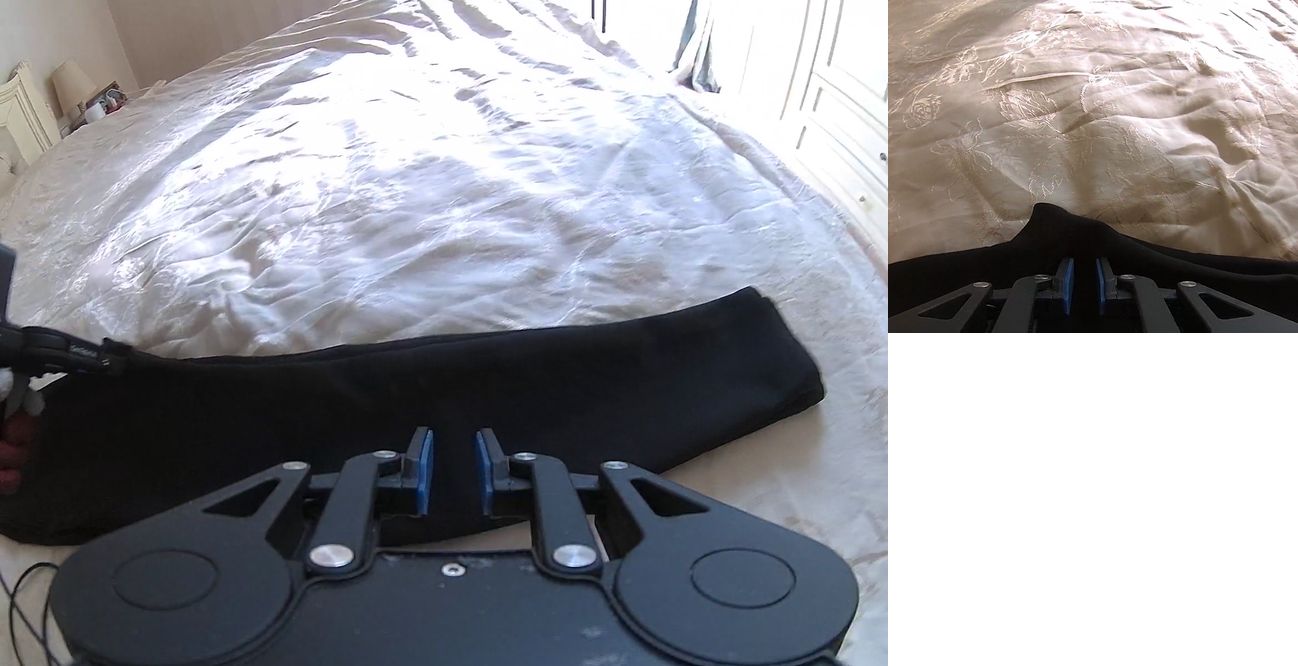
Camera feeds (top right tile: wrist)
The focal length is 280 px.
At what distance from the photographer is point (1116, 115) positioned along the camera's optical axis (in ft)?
0.84

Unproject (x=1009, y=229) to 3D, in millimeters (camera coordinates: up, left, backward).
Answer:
(-47, 64, -198)

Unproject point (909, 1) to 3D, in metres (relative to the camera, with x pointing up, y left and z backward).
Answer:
(0.481, 0.495, -0.536)

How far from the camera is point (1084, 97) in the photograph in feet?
0.88

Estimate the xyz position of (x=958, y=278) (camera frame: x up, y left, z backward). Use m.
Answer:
(-0.071, 0.087, -0.153)

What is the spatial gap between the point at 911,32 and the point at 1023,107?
38.5cm

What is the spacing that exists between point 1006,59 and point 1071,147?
0.538 ft

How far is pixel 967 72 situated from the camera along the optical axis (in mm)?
304

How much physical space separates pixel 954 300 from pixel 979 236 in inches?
4.97

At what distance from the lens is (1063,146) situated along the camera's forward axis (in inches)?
9.45

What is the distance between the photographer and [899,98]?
0.29 meters

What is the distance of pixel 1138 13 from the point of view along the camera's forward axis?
0.38 meters

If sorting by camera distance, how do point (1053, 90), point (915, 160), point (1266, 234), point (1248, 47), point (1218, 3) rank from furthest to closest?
point (1218, 3) > point (1248, 47) > point (1053, 90) > point (915, 160) > point (1266, 234)

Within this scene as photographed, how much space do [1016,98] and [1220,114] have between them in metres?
0.21

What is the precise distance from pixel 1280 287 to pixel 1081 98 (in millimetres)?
238

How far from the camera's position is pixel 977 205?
205mm

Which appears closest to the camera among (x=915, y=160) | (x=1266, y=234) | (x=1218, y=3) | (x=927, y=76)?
(x=1266, y=234)

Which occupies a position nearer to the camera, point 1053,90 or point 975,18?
point 1053,90

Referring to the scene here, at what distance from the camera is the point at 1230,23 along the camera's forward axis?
1.341ft

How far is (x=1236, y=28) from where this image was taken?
39.8 centimetres

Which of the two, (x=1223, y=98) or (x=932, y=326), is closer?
(x=932, y=326)

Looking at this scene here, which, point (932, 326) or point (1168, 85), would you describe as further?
point (1168, 85)

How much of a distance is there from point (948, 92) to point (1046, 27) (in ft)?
0.55
